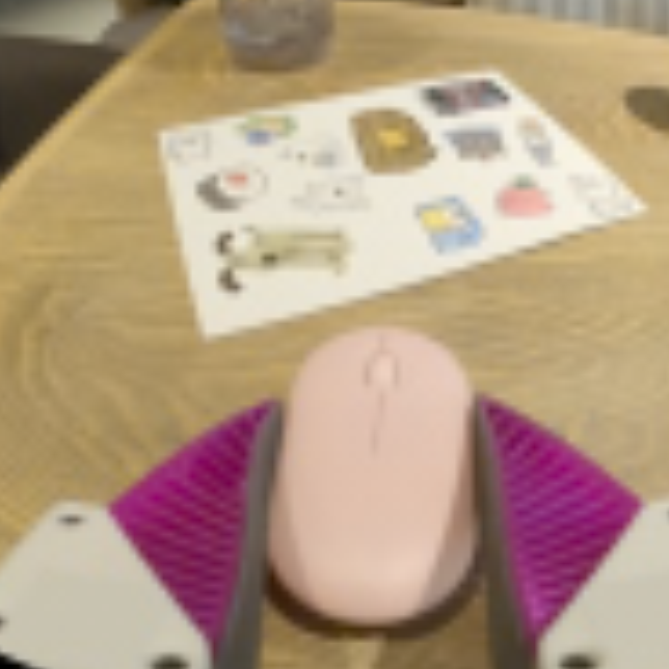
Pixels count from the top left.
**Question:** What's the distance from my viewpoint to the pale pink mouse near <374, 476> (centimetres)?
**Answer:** 14.3

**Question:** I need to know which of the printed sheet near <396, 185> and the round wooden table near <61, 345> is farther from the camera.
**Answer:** printed sheet

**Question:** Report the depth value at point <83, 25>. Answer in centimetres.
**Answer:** 216.2

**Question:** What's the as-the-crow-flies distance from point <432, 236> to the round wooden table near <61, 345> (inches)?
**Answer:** 6.5

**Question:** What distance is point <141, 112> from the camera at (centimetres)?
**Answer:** 35.4

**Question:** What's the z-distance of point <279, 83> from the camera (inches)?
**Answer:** 14.6

